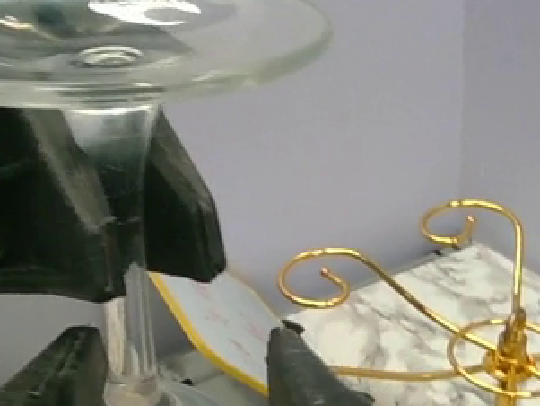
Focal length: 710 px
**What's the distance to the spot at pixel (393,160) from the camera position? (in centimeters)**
97.5 cm

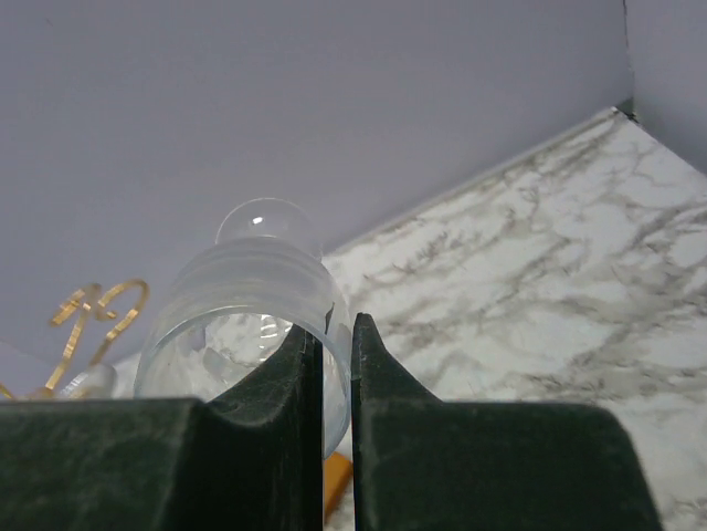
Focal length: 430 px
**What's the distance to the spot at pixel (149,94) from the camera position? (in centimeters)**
56.5 cm

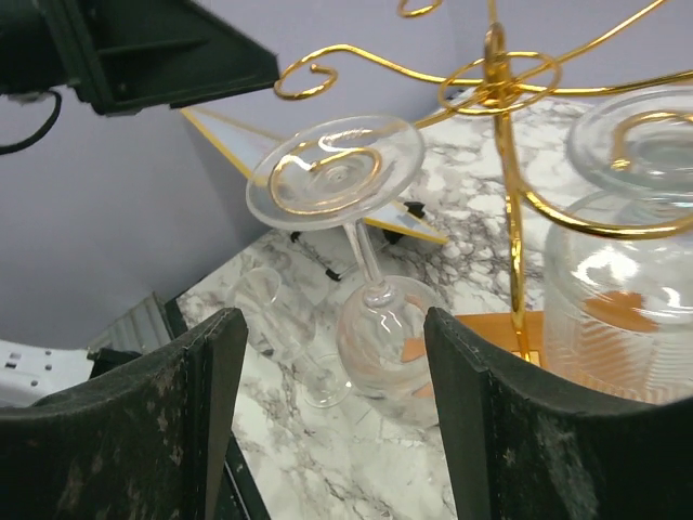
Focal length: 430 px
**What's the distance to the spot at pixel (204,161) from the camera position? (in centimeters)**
67.8 cm

